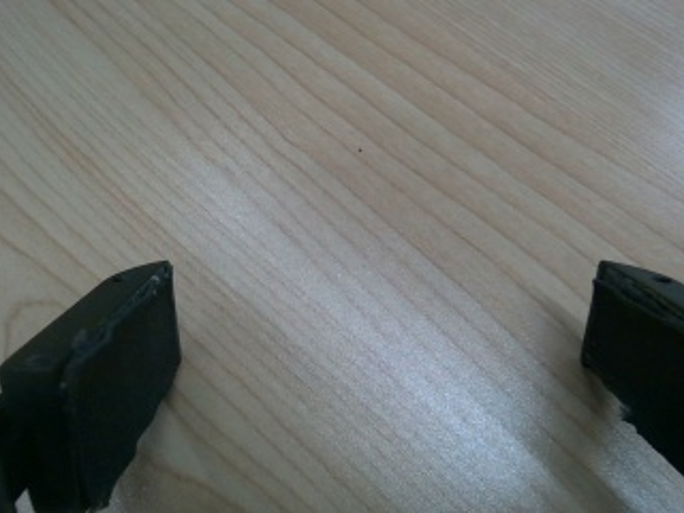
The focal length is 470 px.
1. Estimate how far from the lens the spot at (682, 428) is.
A) 6.6 cm
B) 12.1 cm
A)
2. Estimate the distance between the camera and the spot at (69, 244).
A) 11.3 cm
B) 6.8 cm
A)
3. For my depth test, please say which of the spot at (182, 370) and the spot at (537, 112) is the farther object.
A) the spot at (182, 370)
B) the spot at (537, 112)
B)
4. What's the straight distance from the spot at (682, 428) over to the spot at (640, 430)?
1.0 cm
